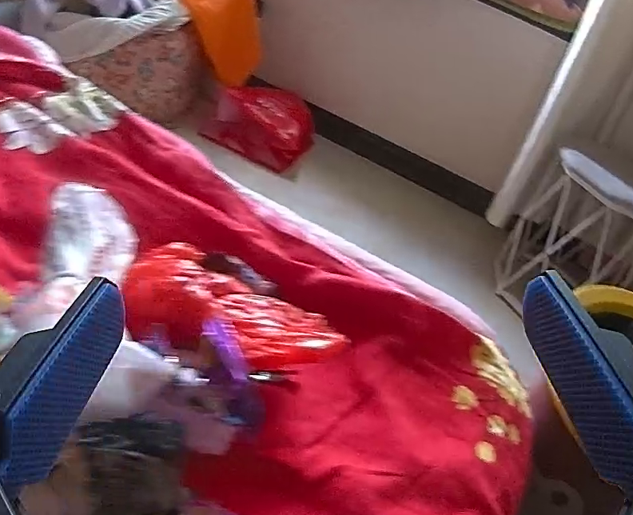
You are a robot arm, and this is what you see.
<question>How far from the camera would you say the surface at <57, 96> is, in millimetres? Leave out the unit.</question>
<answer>480</answer>
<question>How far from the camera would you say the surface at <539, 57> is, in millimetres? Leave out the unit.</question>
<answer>1256</answer>
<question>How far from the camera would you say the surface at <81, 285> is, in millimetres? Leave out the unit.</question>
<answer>234</answer>
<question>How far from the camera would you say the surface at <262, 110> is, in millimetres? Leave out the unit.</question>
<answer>1473</answer>
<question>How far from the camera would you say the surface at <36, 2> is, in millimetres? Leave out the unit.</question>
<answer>1105</answer>
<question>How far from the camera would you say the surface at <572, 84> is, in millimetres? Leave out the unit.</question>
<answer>1051</answer>
